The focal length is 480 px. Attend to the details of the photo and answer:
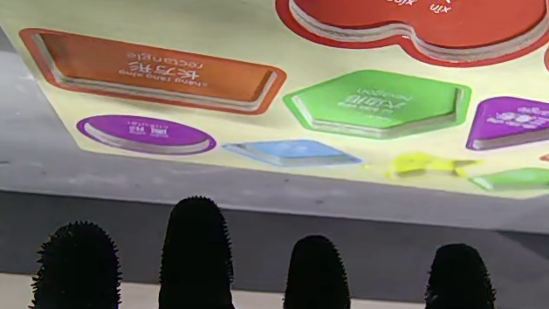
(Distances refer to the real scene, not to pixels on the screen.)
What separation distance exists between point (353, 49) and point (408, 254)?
1.054 feet

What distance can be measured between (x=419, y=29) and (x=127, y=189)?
0.852 feet

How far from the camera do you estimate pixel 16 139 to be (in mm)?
221

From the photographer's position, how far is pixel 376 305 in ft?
1.28

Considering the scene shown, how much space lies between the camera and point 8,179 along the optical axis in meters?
0.31

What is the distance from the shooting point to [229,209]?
1.233ft

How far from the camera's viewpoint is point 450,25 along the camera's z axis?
4.06 inches

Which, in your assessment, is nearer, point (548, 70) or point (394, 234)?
point (548, 70)

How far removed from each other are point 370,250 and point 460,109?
266mm

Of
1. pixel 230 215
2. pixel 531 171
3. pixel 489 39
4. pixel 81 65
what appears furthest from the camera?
pixel 230 215

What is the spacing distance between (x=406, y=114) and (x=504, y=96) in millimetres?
32

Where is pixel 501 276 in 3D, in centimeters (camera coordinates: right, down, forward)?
(20.7, 11.1, 41.5)

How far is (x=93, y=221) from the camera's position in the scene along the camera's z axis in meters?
0.36

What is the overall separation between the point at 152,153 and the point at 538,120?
0.16 meters

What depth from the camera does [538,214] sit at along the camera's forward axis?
0.34 metres

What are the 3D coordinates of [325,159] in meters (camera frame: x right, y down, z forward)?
(0.024, 0.002, 0.222)

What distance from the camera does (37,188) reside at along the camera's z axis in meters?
0.33

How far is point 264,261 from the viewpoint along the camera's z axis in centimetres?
37.7

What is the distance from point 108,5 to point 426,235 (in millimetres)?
357

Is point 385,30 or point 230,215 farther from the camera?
point 230,215

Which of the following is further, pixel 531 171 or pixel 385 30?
pixel 531 171

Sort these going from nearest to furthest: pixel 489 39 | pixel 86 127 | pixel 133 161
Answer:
pixel 489 39, pixel 86 127, pixel 133 161

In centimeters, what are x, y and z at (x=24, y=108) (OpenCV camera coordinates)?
(-8.9, -1.6, 18.0)
